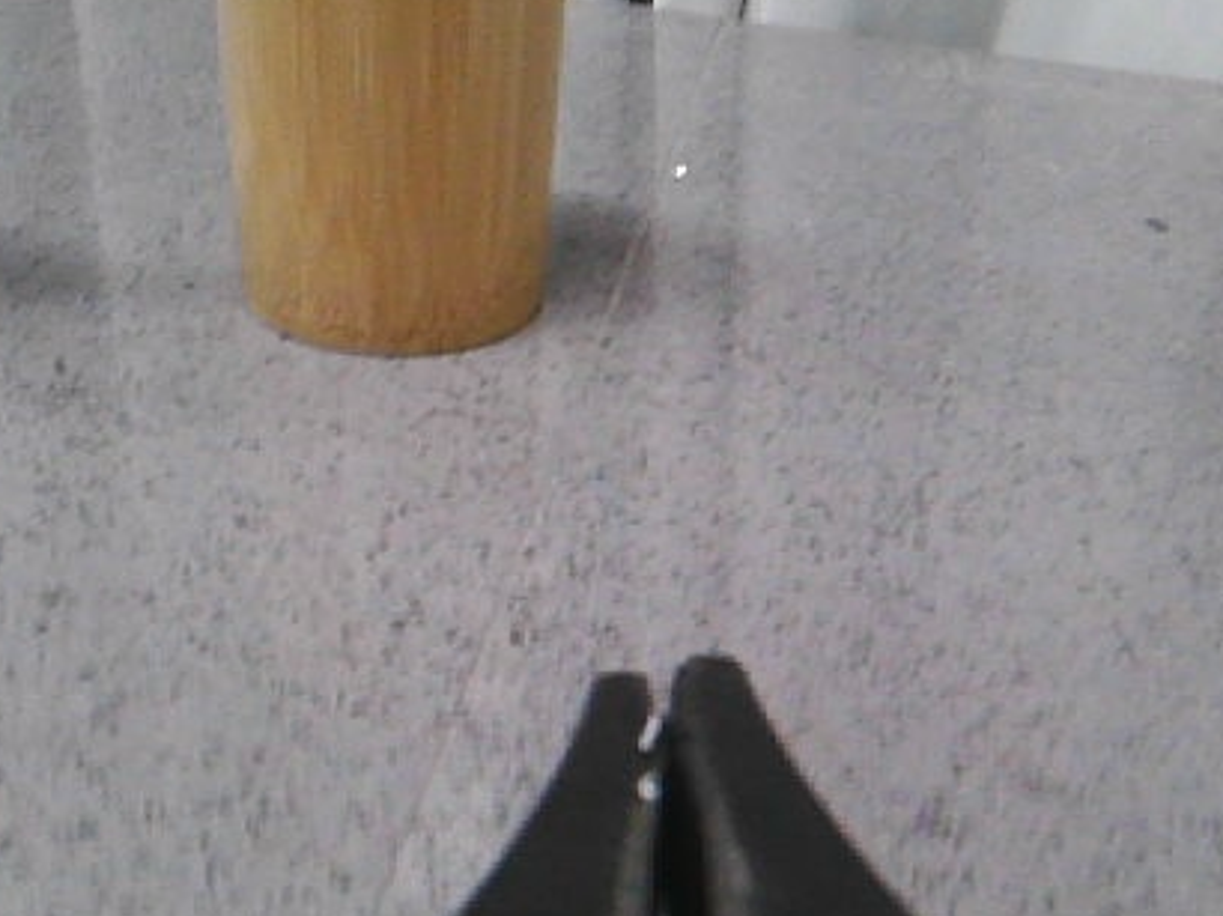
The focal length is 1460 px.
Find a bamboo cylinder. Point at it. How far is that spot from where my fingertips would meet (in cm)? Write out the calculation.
Where the fingertips would meet: at (698, 777), depth ~ 11.7 cm
Bamboo cylinder: at (389, 52), depth ~ 32.2 cm
Forward = object depth - fingertip depth = 32.2 - 11.7 = 20.5 cm
Right of the fingertips ~ -6.3 cm
Down from the fingertips ~ -10.2 cm
Total distance = sqrt(forward**2 + right**2 + down**2) = sqrt(20.5**2 + (-6.3)**2 + (-10.2)**2) = 23.7 cm
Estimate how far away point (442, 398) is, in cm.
34.4
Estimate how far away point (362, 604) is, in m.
0.276
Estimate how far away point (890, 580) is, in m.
0.300
